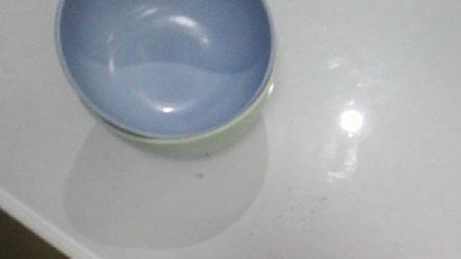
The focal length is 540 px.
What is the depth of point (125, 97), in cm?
38.0
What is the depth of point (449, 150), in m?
0.397
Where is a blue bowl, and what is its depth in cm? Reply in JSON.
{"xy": [165, 36], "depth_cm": 39.5}
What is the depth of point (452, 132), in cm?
40.4
